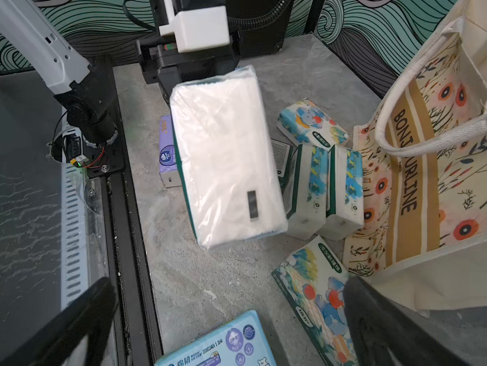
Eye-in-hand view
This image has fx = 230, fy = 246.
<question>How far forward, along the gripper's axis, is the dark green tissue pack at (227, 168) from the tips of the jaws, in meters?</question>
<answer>about 0.054 meters</answer>
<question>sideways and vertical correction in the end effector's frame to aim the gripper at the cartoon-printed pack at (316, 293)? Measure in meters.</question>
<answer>right: 0.130 meters; down: 0.220 meters</answer>
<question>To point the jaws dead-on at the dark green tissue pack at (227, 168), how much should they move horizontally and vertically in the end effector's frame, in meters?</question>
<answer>right: 0.001 meters; up: 0.023 meters</answer>
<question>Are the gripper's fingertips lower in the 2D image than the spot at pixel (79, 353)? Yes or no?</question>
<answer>no</answer>
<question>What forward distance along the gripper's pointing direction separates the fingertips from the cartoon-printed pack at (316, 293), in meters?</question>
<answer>about 0.152 meters</answer>
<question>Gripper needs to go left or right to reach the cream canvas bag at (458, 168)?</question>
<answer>right</answer>
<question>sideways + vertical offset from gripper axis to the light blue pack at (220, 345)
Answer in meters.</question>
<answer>left: 0.007 meters; down: 0.239 meters</answer>
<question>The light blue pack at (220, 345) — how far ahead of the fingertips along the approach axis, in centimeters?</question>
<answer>about 9.9 centimeters</answer>
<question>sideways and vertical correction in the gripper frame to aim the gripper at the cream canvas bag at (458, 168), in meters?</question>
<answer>right: 0.279 meters; down: 0.046 meters</answer>
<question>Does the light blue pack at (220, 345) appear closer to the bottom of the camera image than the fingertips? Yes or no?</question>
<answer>yes</answer>
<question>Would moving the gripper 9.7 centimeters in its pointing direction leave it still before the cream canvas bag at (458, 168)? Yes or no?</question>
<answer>yes</answer>
